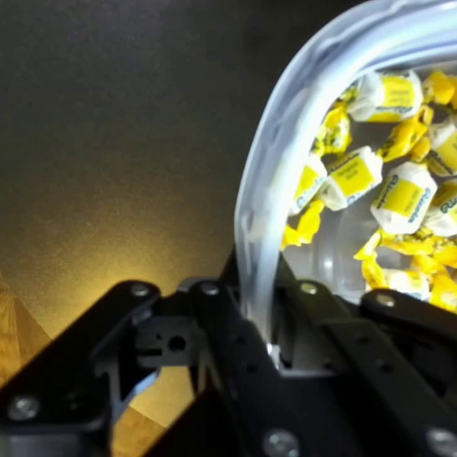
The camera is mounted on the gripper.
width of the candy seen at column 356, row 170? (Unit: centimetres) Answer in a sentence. A grasp on the candy seen at column 356, row 170 requires a jaw opening of about 1.7 cm.
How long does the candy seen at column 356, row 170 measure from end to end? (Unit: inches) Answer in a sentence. The overall length of the candy seen at column 356, row 170 works out to 1.1 in.
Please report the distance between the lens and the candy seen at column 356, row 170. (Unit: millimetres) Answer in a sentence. In this image, the depth of the candy seen at column 356, row 170 is roughly 187 mm.
